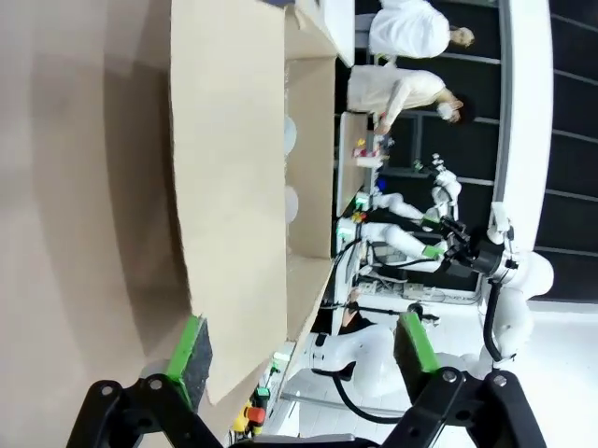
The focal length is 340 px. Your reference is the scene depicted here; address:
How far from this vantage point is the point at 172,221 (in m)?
0.31

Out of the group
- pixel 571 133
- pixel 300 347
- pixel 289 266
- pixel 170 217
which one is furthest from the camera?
pixel 571 133

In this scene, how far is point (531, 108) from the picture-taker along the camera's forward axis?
11.388 ft

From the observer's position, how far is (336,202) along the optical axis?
191.8cm

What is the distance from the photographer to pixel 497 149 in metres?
4.05

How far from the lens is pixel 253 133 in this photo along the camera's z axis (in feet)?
0.86

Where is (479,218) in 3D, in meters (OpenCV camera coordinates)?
(2.621, -0.149, 4.434)

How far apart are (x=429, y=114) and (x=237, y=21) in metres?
4.64

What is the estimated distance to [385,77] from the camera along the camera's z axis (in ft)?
6.75

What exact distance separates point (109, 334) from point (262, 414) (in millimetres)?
634

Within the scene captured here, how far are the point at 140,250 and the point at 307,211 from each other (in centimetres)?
35.7

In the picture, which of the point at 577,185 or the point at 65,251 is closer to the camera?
the point at 65,251

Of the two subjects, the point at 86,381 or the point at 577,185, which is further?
the point at 577,185

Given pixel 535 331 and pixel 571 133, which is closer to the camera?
pixel 571 133

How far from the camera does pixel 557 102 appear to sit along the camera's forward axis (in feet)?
11.22

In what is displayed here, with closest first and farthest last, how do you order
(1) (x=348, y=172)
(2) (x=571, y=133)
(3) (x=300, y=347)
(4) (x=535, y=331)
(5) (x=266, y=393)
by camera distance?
(3) (x=300, y=347) < (5) (x=266, y=393) < (1) (x=348, y=172) < (2) (x=571, y=133) < (4) (x=535, y=331)

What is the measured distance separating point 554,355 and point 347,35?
451.6 cm

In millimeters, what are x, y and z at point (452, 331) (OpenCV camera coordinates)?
(2184, 1459, 4326)

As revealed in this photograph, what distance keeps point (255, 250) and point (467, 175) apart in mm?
4763

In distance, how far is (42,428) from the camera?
157mm

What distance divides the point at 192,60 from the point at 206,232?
0.12 meters

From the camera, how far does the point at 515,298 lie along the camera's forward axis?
1.970 feet

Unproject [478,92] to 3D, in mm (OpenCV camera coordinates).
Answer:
(2445, -1853, 3897)
